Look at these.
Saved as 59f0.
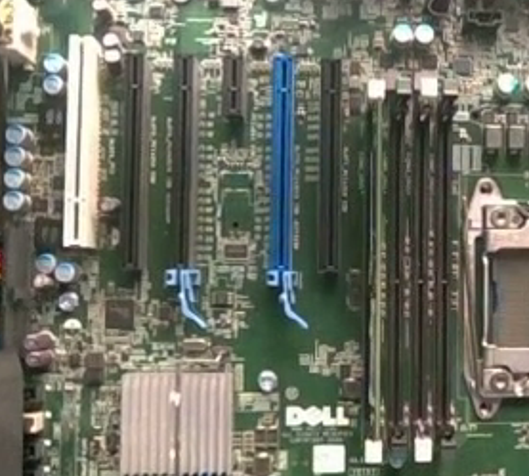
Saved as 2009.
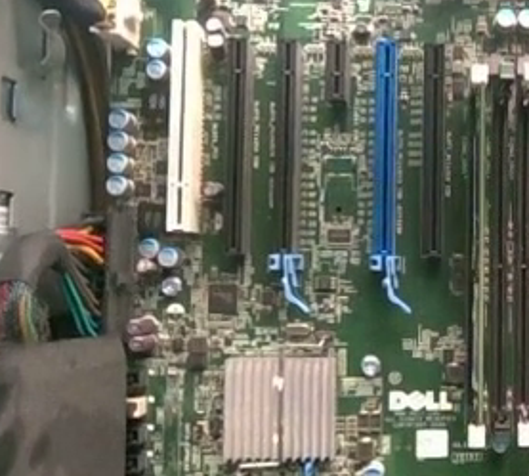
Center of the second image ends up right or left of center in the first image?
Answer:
left
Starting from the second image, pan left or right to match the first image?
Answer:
right
